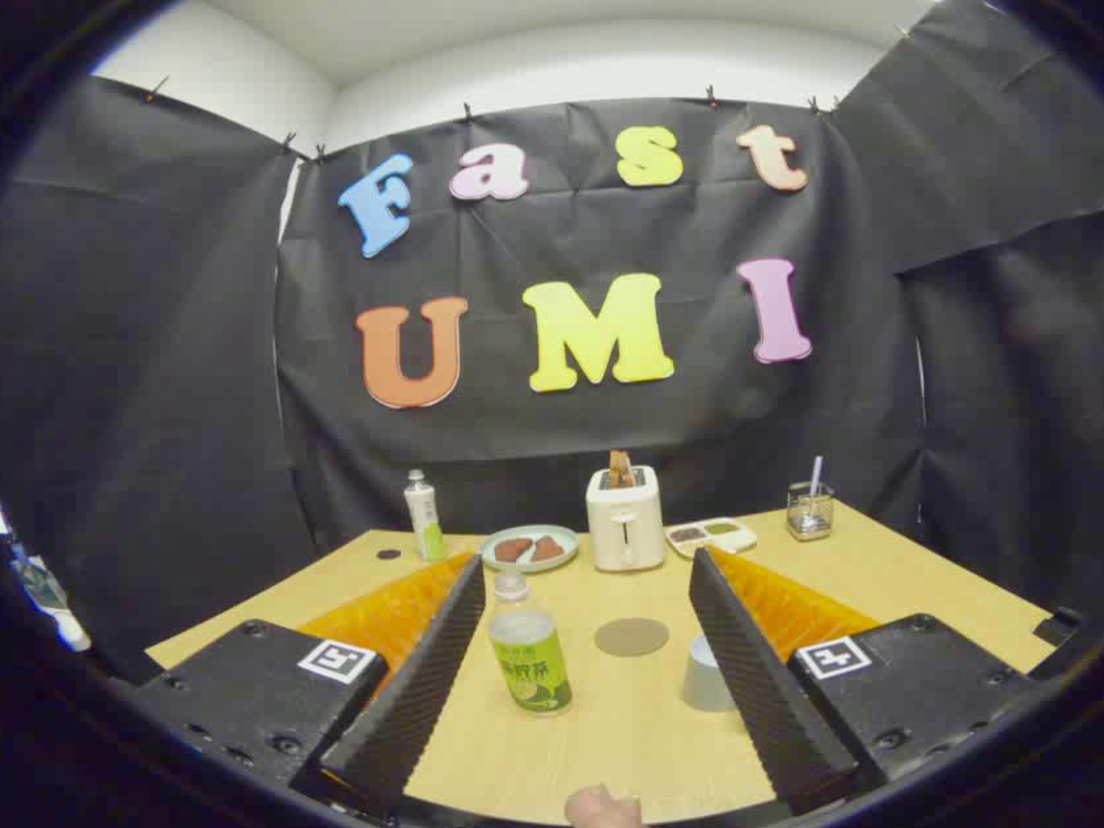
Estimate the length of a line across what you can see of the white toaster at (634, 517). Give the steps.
True size ≈ 11.9 cm
Endpoints: (589, 522), (661, 515)
Size in the image = √((661 - 589)² + (522 - 515)²) = 72 px
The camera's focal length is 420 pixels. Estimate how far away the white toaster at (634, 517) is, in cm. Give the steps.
Depth = focal length × true size / size in the image = 420 × 11.9 / 72 = 69.4 cm
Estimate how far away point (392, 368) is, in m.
0.975
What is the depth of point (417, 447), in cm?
95.6
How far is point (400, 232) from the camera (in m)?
1.014
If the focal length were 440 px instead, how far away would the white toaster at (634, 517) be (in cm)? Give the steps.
Depth = focal length × true size / size in the image = 440 × 11.9 / 72 = 72.7 cm
